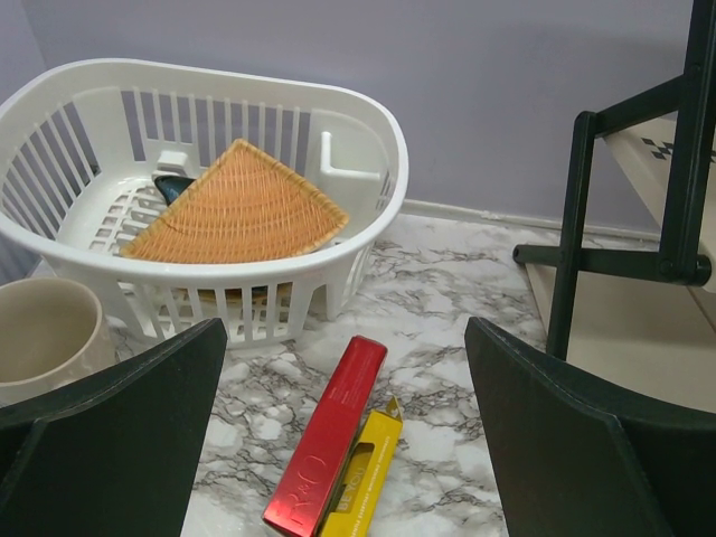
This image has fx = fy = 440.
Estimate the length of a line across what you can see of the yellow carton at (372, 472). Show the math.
Real size ≈ 3.5 cm
Edges: (348, 463), (385, 478)
Size in pixels = √((385 − 348)² + (478 − 463)²) = 40 px
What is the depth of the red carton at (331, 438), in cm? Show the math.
Real size ≈ 4.2 cm
Edges: (306, 426), (351, 448)
Size in pixels = √((351 − 306)² + (448 − 426)²) = 50 px
Depth = focal length × real size ÷ size in pixels = 440 × 4.2 ÷ 50 = 37.0 cm
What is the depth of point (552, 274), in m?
0.589
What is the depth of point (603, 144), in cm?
60.9
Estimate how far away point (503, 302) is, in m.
0.575
